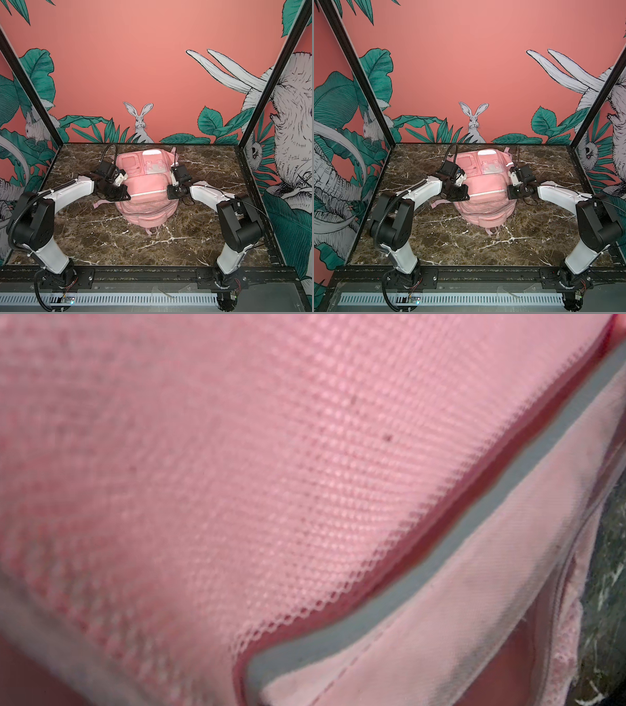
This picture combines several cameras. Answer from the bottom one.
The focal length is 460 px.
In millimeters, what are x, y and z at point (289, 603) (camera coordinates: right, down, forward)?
(-5, 16, 89)

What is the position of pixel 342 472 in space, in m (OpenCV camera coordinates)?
(0.004, -0.006, 0.080)

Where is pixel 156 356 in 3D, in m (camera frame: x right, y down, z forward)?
(-0.018, -0.017, 0.050)

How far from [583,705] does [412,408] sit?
1.387ft

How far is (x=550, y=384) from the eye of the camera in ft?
0.40

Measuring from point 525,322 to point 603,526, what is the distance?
1.045ft

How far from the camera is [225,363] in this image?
5.6 cm

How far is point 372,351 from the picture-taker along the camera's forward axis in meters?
0.07

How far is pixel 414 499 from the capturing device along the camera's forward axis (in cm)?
9.7

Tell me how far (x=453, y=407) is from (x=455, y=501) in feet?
0.07

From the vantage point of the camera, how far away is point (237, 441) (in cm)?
6.3

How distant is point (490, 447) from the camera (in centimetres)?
11.1

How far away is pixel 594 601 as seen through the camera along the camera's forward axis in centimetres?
39.1

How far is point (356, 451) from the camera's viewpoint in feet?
0.26

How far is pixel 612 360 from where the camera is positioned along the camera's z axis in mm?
145
